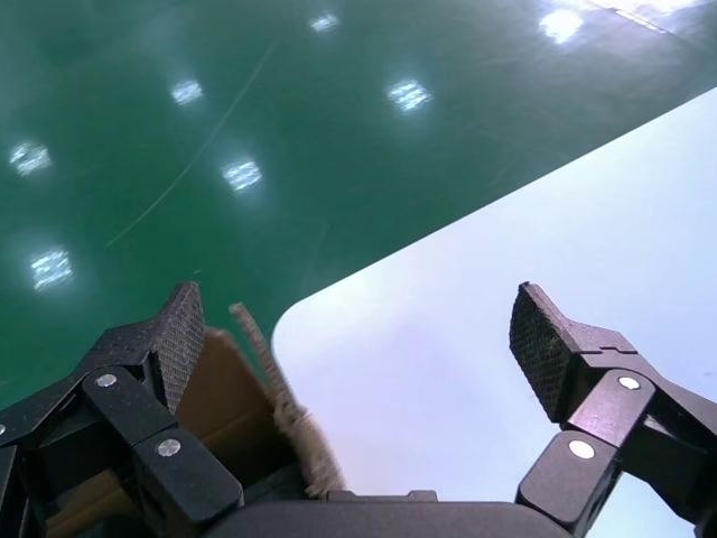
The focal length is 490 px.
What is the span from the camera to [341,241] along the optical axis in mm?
506

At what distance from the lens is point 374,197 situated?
20.83 inches

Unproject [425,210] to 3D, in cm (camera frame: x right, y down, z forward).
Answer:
(6.9, -6.2, 51.9)

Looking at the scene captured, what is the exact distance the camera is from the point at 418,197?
20.76 inches

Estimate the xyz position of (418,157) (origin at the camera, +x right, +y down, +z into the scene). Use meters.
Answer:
(0.066, -0.125, 0.552)

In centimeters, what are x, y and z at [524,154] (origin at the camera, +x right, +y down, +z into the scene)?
(18.0, -12.5, 54.5)

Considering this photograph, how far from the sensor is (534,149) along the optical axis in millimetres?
547

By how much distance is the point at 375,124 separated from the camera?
0.579 metres

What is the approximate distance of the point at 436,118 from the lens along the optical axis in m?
0.578

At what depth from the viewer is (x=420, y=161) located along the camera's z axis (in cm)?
54.9

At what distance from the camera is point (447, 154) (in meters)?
0.552

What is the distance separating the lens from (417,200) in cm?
52.5
